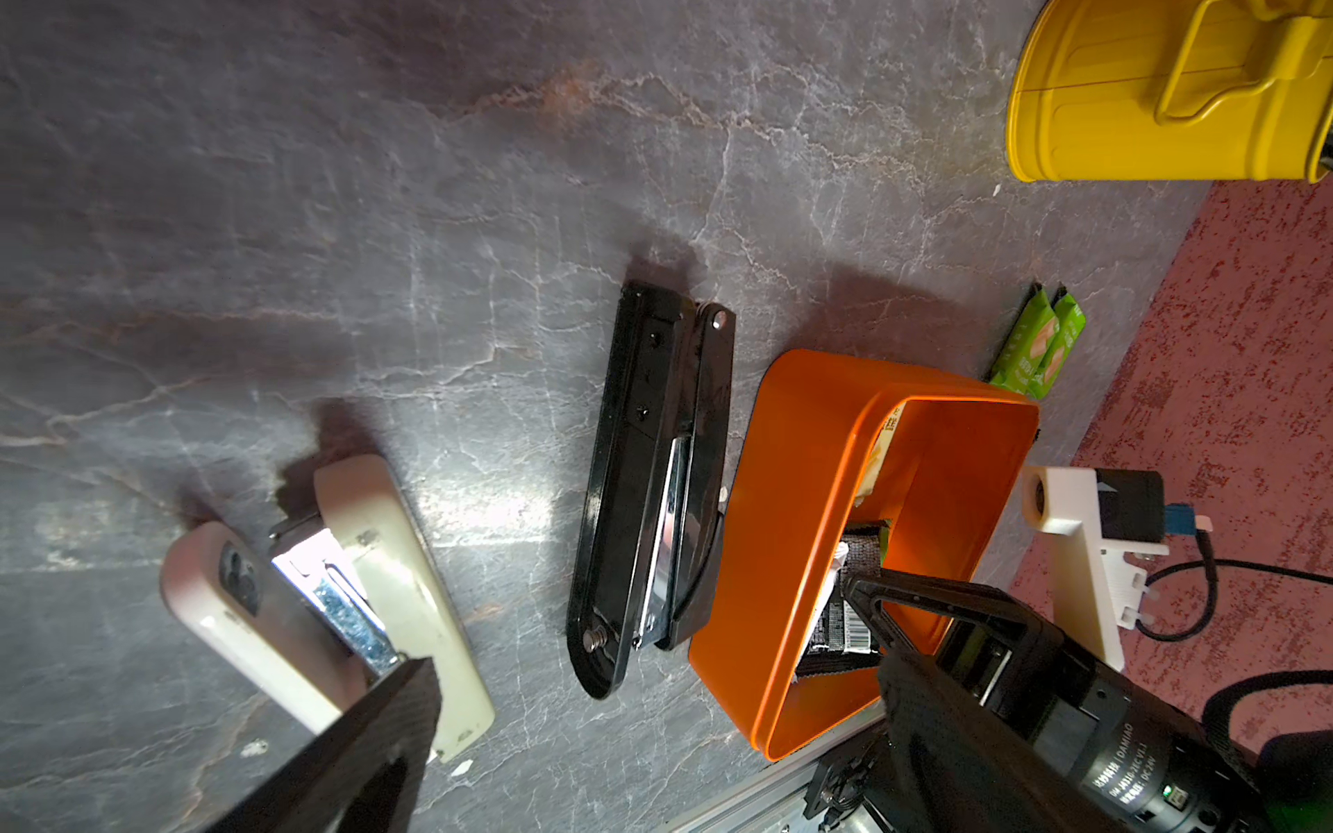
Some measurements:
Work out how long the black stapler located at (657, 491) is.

About 0.126m

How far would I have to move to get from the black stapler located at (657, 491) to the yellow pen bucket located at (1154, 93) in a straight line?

About 0.277m

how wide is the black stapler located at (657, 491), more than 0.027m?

Yes

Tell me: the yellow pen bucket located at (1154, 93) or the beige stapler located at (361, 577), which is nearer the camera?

The beige stapler

